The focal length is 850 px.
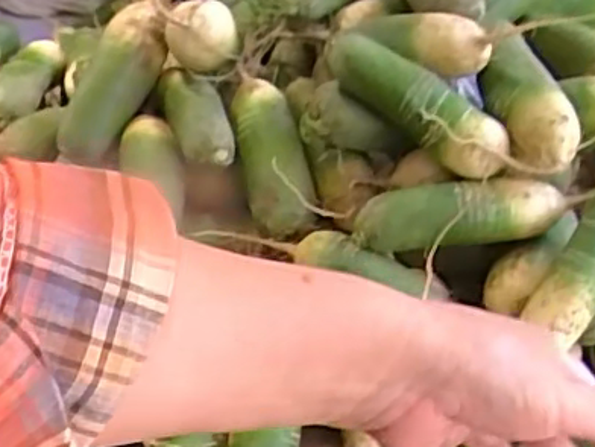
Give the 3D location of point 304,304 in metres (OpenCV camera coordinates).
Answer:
(0.002, 0.029, 0.297)

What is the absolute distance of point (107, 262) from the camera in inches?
10.21

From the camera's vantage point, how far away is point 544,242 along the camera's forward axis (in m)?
0.740

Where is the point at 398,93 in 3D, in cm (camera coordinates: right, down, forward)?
(8.7, -11.2, 72.8)

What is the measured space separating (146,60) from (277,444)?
0.396 m

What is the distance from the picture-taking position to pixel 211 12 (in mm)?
786

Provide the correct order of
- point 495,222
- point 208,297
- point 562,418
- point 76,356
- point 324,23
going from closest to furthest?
point 76,356 → point 208,297 → point 562,418 → point 495,222 → point 324,23

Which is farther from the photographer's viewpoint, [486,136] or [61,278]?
[486,136]

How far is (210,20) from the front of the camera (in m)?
0.786

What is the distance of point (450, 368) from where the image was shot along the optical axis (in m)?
0.304

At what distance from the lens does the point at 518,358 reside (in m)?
0.316

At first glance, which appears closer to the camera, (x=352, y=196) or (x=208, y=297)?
(x=208, y=297)

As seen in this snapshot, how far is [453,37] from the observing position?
0.746 m

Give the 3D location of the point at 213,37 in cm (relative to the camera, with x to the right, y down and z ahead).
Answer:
(-7.9, -17.4, 79.4)

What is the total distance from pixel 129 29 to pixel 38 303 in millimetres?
615

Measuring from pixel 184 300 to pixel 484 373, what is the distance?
0.114 metres

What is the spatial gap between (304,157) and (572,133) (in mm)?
248

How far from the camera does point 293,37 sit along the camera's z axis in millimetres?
913

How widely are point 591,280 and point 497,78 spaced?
0.661 feet

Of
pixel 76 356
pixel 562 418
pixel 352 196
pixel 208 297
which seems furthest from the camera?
pixel 352 196

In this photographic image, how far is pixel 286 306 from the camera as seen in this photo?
29.4 cm

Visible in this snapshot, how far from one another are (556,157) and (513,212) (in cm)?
5.6
